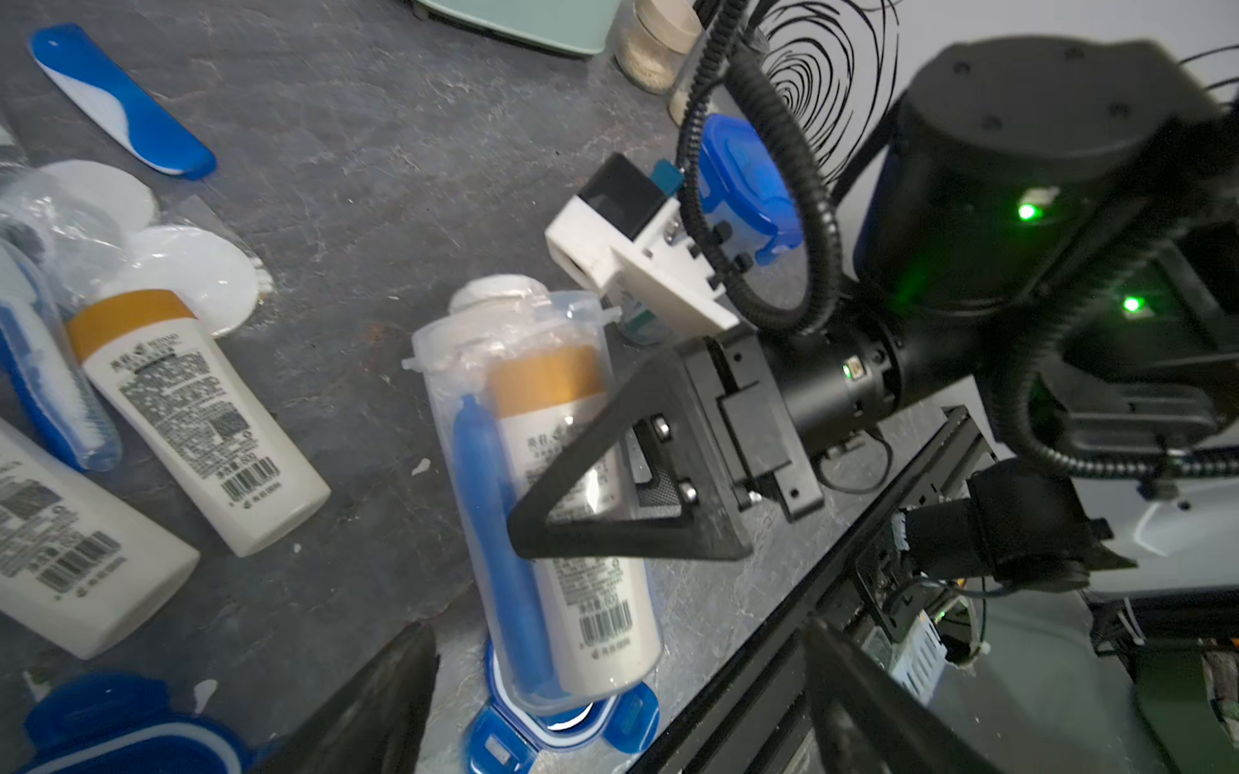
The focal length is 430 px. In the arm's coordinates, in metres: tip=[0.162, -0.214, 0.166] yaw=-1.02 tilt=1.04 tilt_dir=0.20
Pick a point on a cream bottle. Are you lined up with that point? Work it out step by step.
Cream bottle: pixel (604, 616)
Spot straight below the gripper: (504, 633)
Gap right in the image ≈ 0.029 m
Gap up in the image ≈ 0.005 m
Image right, in the arm's axes = (cos(yaw), sin(yaw)) = (cos(-1.02), sin(-1.02)) = (0.523, -0.852)
Image up, in the arm's axes = (-sin(yaw), cos(yaw)) = (0.852, 0.523)
Move = gap right · image right + gap up · image up = 0.029 · (0.523, -0.852) + 0.005 · (0.852, 0.523) = (0.019, -0.022) m
New position = tip + move = (0.162, -0.214) + (0.019, -0.022) = (0.181, -0.236) m
Distance to move = √(0.019² + (-0.022)²) = 0.029 m
Lined up (within 0.02 m)? 0.029 ≥ 0.02, so no
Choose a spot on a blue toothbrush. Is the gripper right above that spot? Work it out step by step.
Blue toothbrush: pixel (497, 510)
Spot straight below the gripper: (504, 633)
Gap right in the image ≈ -0.012 m
Gap up in the image ≈ 0.038 m
Image right, in the arm's axes = (cos(yaw), sin(yaw)) = (cos(-1.02), sin(-1.02)) = (0.523, -0.852)
Image up, in the arm's axes = (-sin(yaw), cos(yaw)) = (0.852, 0.523)
Move = gap right · image right + gap up · image up = -0.012 · (0.523, -0.852) + 0.038 · (0.852, 0.523) = (0.026, 0.030) m
New position = tip + move = (0.162, -0.214) + (0.026, 0.030) = (0.188, -0.184) m
Distance to move = √(0.026² + 0.030²) = 0.040 m
Lined up (within 0.02 m)? 0.040 ≥ 0.02, so no
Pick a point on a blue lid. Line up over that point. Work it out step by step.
Blue lid: pixel (510, 736)
Spot straight below the gripper: (504, 633)
Gap right in the image ≈ 0.031 m
Gap up in the image ≈ -0.043 m
Image right, in the arm's axes = (cos(yaw), sin(yaw)) = (cos(-1.02), sin(-1.02)) = (0.523, -0.852)
Image up, in the arm's axes = (-sin(yaw), cos(yaw)) = (0.852, 0.523)
Move = gap right · image right + gap up · image up = 0.031 · (0.523, -0.852) + (-0.043) · (0.852, 0.523) = (-0.020, -0.049) m
New position = tip + move = (0.162, -0.214) + (-0.020, -0.049) = (0.142, -0.263) m
Distance to move = √((-0.020)² + (-0.049)²) = 0.053 m
Lined up already (within 0.02 m)? 0.053 ≥ 0.02, so no
